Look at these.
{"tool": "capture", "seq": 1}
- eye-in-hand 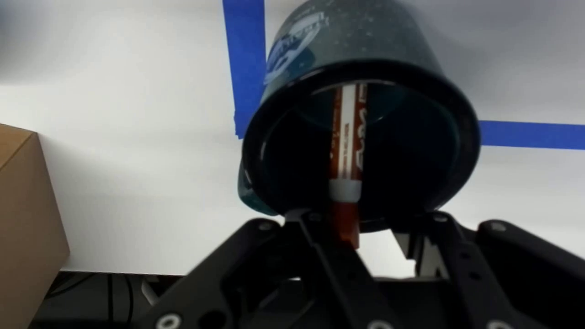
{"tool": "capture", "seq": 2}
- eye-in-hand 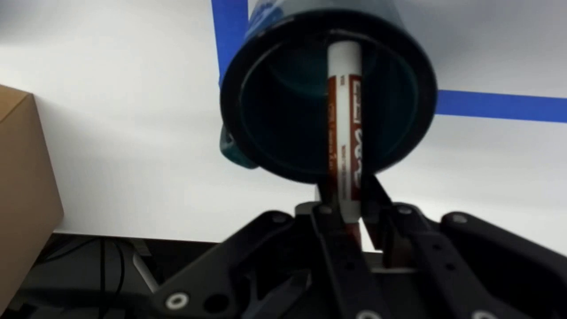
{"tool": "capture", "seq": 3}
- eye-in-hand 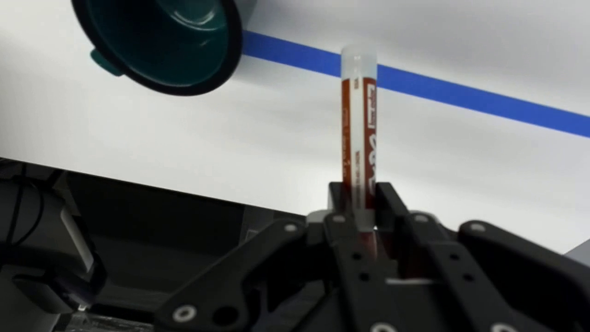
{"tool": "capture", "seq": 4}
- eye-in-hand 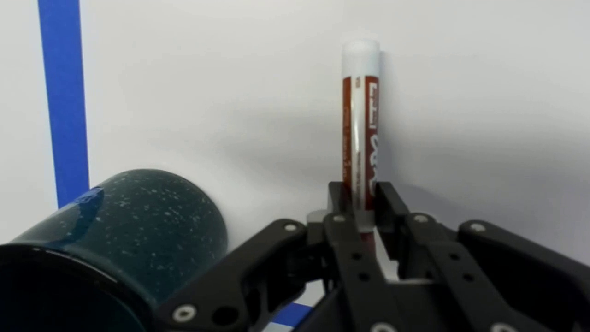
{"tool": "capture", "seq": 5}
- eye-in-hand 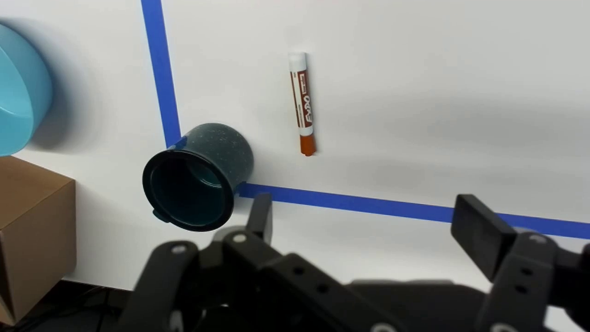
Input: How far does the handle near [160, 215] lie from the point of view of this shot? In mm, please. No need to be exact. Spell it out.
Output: Three hundred eighty-seven millimetres
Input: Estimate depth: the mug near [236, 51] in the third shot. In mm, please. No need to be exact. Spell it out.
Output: Two hundred nineteen millimetres
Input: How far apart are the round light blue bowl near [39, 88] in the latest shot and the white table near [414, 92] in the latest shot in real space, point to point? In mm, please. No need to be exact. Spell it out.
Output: Four hundred twenty-nine millimetres
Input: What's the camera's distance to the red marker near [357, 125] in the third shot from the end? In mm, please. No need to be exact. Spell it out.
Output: One hundred fifty-nine millimetres
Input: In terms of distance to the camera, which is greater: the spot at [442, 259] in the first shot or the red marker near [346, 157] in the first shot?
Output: The red marker near [346, 157] in the first shot
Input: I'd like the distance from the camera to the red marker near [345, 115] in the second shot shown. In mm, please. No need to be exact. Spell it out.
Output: One hundred fifty-nine millimetres
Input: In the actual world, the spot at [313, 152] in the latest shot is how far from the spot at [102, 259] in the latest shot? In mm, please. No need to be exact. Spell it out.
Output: Four hundred thirty-nine millimetres
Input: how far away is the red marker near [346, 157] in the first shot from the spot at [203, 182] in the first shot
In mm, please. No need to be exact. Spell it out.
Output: One hundred seventy-seven millimetres
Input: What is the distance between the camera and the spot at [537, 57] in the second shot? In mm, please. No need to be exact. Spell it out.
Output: Two hundred twenty-nine millimetres
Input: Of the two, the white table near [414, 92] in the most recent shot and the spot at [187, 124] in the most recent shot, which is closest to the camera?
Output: The white table near [414, 92] in the most recent shot
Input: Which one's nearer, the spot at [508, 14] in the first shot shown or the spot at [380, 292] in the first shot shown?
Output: The spot at [380, 292] in the first shot shown
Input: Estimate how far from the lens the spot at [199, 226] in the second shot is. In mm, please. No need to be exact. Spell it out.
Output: Four hundred fifteen millimetres
